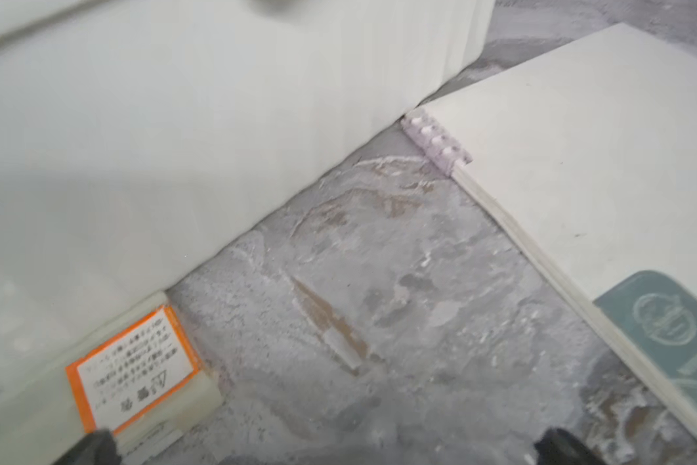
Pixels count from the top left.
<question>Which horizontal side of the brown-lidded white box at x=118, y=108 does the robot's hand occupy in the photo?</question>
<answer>right</answer>
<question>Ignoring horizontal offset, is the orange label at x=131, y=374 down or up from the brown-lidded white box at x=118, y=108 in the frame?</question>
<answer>down</answer>
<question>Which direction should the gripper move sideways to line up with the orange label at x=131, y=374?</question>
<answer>left</answer>
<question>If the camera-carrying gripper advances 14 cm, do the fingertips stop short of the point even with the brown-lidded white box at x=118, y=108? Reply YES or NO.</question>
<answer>NO</answer>
